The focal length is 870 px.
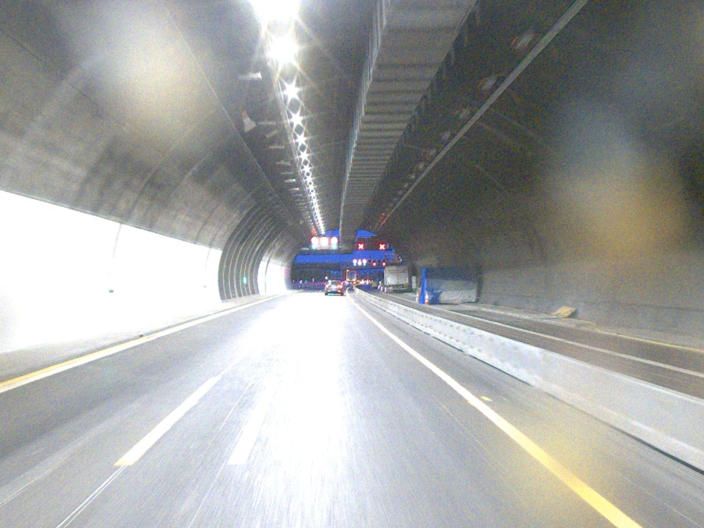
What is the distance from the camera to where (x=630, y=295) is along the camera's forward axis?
29.8 m

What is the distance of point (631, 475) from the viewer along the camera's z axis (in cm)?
693

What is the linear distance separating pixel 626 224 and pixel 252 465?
81.2ft

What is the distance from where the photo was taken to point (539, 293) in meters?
42.2

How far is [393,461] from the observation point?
24.5 ft

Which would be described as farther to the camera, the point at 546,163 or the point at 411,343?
the point at 546,163

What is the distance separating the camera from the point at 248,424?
9275mm

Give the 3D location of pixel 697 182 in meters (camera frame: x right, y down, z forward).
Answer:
(9.21, -2.06, 23.36)

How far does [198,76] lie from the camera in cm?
2175

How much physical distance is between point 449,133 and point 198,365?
2396cm

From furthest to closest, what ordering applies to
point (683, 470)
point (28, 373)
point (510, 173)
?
1. point (510, 173)
2. point (28, 373)
3. point (683, 470)

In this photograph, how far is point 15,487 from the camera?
6.37 meters

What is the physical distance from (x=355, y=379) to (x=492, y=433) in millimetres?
4878

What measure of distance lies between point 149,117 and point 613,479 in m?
17.6

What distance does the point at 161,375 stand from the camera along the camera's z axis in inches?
543

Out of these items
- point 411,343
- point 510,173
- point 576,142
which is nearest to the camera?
point 411,343

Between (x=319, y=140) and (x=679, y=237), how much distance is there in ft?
65.1

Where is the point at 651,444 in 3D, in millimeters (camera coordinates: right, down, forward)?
(2843, 1628, 8280)

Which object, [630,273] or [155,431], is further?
[630,273]

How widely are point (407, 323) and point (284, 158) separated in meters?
14.5

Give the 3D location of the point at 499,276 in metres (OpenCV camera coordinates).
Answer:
(8.96, 0.72, 53.16)

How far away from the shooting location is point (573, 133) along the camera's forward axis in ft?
93.2

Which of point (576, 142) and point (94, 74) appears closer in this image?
point (94, 74)
